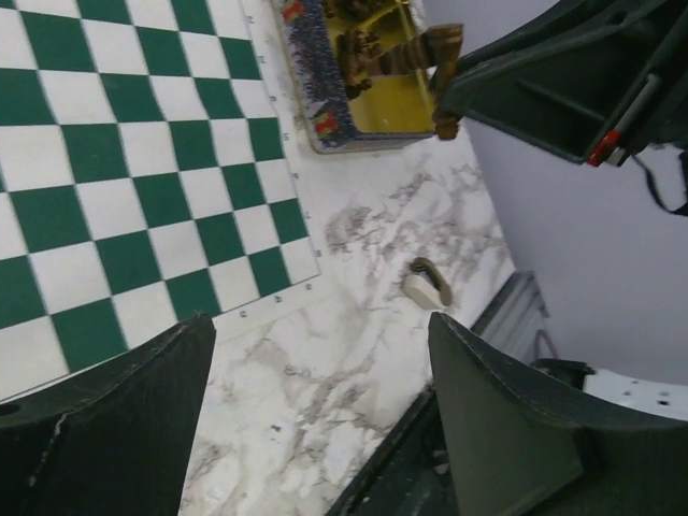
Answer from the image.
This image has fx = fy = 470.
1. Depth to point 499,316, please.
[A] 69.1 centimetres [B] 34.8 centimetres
A
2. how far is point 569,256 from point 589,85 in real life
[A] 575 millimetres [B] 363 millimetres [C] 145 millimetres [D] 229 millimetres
A
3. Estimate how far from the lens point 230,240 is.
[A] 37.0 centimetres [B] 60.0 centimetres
A
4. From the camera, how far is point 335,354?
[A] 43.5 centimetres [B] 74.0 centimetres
A
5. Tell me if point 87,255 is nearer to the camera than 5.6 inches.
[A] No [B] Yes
A
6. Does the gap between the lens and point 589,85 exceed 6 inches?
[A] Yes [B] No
A
